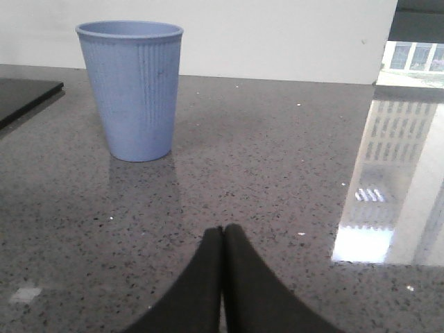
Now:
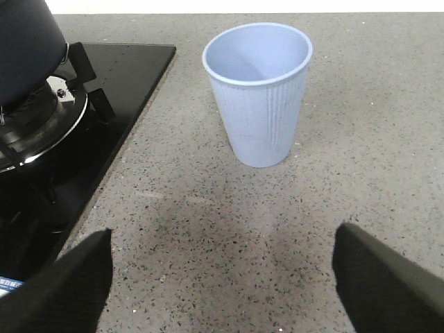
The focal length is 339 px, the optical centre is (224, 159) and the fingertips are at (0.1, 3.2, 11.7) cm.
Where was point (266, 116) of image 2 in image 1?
[139, 84]
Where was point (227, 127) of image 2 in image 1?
[100, 106]
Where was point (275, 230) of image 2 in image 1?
[146, 206]
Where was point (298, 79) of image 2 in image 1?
[170, 48]
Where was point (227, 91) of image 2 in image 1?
[97, 49]
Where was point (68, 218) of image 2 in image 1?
out of view
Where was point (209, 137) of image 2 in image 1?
[84, 141]
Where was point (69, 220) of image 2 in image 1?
out of view
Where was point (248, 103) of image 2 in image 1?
[119, 64]
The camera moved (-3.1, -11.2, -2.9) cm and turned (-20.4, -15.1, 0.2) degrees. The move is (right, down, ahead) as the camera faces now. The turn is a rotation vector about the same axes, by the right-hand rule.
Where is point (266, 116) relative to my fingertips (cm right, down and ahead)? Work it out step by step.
Same point in image 1: (139, 84)
Lens distortion: small
With the camera's turn undone = (139, 84) rotated by (20.4, 15.1, -0.2) degrees = (224, -55)
Disparity in y = -55 - 116 = -171 px
Pixels from centre = -55 - 159 = -214 px
Depth = (focal length × move down - pixels from centre × move ahead) / disparity = (339 × (-11.2) - (-214) × (-2.9)) / (-171) = (-3796.8 - 620.6) / (-171) = -4417.4 / (-171) = 25.8 cm
Right of the camera = (x - centre x) × depth / focal length = (266 - 224) × 25.8 / 339 = 3.2 cm
Down from the camera = (y - centre y) × depth / focal length = (116 - 159) × 25.8 / 339 = -3.3 cm
From the fingertips = (right, down, depth) - fingertips = (3.2, -3.3, 25.8) - (0.1, 3.2, 11.7) = (3.1, -6.5, 14.1) cm
Is that point where the fingertips would close? no
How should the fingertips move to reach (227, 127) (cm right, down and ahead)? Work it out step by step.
Same point in image 1: (100, 106)
Lens distortion: small
With the camera's turn undone = (100, 106) rotated by (20.4, 15.1, -0.2) degrees = (186, -23)
Disparity in y = -23 - 127 = -150 px
Pixels from centre = -23 - 159 = -182 px
Depth = (focal length × move down - pixels from centre × move ahead) / disparity = (339 × (-11.2) - (-182) × (-2.9)) / (-150) = (-3796.8 - 527.8) / (-150) = -4324.6 / (-150) = 28.8 cm
Right of the camera = (x - centre x) × depth / focal length = (227 - 224) × 28.8 / 339 = 0.3 cm
Down from the camera = (y - centre y) × depth / focal length = (127 - 159) × 28.8 / 339 = -2.7 cm
From the fingertips = (right, down, depth) - fingertips = (0.3, -2.7, 28.8) - (0.1, 3.2, 11.7) = (0.2, -5.9, 17.1) cm
Is that point where the fingertips would close? no
